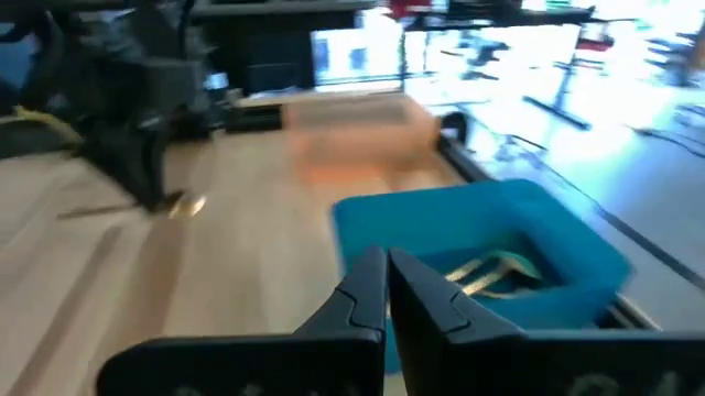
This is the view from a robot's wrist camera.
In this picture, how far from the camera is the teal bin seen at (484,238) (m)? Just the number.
0.335
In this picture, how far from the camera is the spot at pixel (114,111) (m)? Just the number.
0.283
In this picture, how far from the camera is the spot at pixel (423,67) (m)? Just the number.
3.383
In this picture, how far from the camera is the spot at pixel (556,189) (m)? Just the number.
2.001
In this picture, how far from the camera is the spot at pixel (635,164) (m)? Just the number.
2.228
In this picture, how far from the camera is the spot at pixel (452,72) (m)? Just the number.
3.343
